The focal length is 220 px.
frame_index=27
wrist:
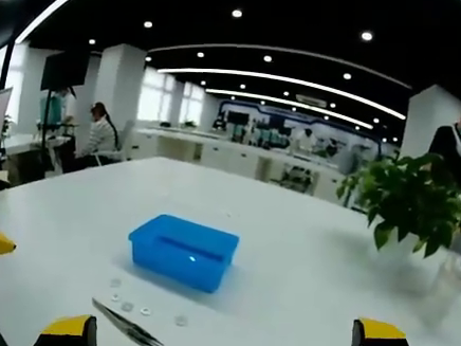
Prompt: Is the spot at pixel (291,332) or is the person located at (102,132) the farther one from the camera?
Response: the person located at (102,132)

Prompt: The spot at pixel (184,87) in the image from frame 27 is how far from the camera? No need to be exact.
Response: 547 centimetres

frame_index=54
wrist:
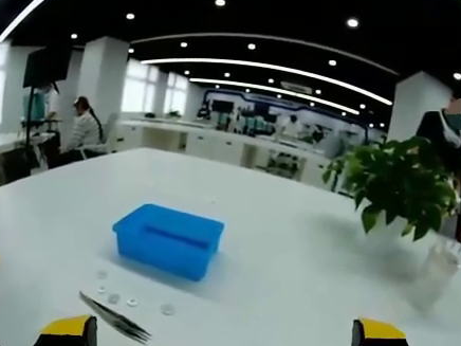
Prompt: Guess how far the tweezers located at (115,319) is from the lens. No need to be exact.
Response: 21 centimetres

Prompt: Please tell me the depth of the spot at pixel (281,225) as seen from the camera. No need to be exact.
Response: 57 centimetres

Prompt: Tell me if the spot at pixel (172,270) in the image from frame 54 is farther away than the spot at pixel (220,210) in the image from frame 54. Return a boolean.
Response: false

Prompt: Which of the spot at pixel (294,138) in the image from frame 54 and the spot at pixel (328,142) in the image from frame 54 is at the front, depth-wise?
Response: the spot at pixel (328,142) in the image from frame 54

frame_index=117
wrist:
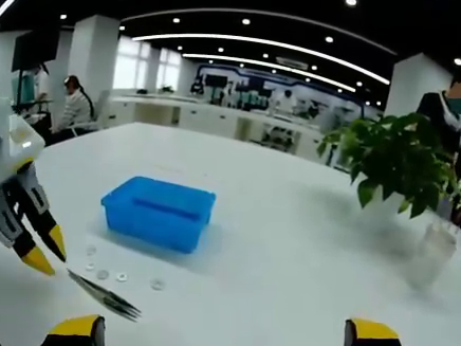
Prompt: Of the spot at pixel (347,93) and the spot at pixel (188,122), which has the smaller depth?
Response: the spot at pixel (188,122)

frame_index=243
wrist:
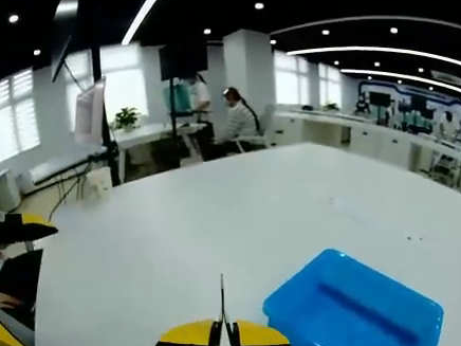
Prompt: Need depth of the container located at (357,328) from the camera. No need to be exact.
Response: 17 centimetres

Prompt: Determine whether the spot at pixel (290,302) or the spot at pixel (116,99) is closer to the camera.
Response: the spot at pixel (290,302)

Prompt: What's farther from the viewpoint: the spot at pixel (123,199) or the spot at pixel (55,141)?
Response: the spot at pixel (55,141)

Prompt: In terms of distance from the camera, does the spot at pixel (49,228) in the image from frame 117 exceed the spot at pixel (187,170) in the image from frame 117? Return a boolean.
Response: false

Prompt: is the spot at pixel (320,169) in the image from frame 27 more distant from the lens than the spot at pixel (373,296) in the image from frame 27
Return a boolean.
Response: true

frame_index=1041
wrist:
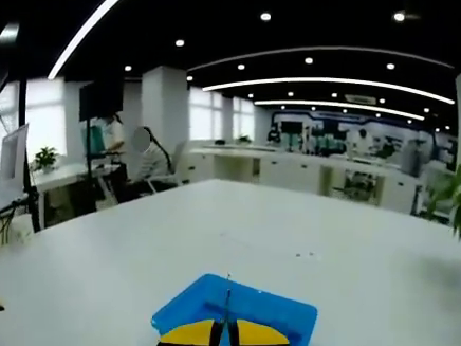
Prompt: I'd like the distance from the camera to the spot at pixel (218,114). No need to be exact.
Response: 602 centimetres

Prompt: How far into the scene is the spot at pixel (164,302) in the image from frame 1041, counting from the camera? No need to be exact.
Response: 29 centimetres

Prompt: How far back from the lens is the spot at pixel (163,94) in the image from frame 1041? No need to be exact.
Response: 410 centimetres

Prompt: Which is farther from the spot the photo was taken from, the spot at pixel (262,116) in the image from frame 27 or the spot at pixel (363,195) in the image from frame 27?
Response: the spot at pixel (262,116) in the image from frame 27

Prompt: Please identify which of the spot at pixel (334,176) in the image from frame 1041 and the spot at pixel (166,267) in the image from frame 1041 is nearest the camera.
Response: the spot at pixel (166,267) in the image from frame 1041

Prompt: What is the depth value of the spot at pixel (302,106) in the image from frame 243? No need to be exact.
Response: 542 centimetres

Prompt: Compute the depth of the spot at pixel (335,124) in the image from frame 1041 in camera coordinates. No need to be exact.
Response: 507 centimetres

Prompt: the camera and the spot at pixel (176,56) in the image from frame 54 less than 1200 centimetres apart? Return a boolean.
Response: true

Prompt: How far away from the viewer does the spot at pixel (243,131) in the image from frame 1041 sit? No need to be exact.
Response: 599 centimetres

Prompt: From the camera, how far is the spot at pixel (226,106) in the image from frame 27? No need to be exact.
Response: 568 centimetres

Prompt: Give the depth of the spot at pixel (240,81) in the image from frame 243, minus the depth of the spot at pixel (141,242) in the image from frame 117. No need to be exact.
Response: 386 centimetres

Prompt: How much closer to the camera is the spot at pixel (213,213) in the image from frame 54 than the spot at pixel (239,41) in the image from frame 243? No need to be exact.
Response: 330 centimetres

